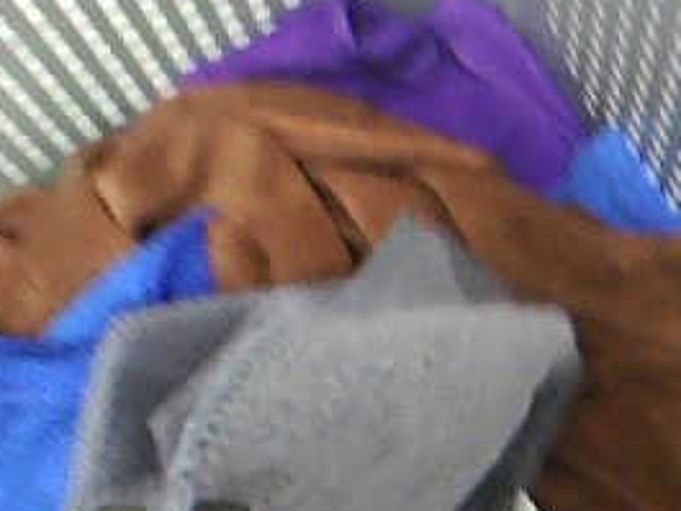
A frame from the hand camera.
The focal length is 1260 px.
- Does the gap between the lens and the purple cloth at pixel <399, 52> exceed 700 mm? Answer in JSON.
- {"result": false}
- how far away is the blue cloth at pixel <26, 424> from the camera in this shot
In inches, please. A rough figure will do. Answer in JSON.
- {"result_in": 14}
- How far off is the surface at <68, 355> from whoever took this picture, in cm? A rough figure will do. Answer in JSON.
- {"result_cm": 37}
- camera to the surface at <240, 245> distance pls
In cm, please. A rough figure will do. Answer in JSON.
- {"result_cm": 36}
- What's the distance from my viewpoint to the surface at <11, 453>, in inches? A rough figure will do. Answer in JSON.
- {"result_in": 14}
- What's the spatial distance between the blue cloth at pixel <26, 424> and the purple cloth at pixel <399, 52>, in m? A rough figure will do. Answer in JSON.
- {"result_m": 0.17}
